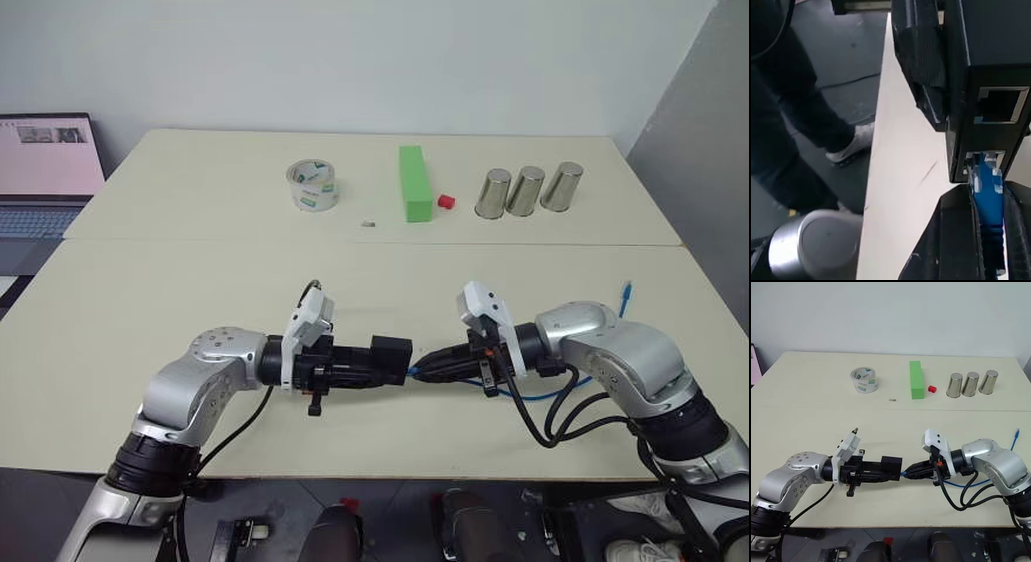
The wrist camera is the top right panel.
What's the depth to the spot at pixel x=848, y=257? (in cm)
~37.7 centimetres
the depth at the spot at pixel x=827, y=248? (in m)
~0.373 metres
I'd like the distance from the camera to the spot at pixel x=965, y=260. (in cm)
~6.4 centimetres
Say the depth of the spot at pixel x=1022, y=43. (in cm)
~7.9 centimetres
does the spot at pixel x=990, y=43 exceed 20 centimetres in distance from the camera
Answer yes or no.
No
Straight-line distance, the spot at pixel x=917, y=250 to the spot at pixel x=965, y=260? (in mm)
~11 millimetres
